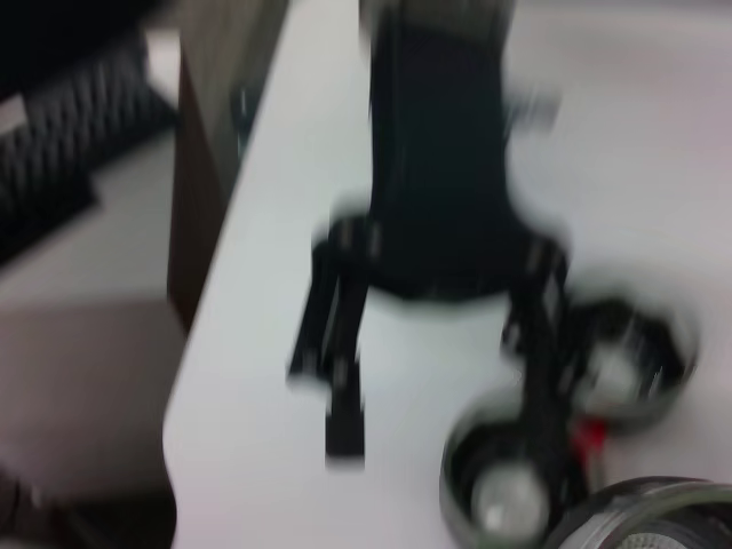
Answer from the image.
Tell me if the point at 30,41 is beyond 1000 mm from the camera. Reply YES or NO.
NO
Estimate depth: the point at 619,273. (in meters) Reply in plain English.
The distance from the camera to the point at 619,273 is 0.419 m.
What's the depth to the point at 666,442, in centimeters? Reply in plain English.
Measured from the camera, the point at 666,442 is 36.5 cm away.
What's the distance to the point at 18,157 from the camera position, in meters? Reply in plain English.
The point at 18,157 has a depth from the camera of 0.716 m.
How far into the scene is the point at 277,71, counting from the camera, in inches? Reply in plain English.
The point at 277,71 is at a depth of 20.3 in.
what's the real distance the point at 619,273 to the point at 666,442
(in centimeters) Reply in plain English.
The point at 619,273 and the point at 666,442 are 10.3 cm apart.
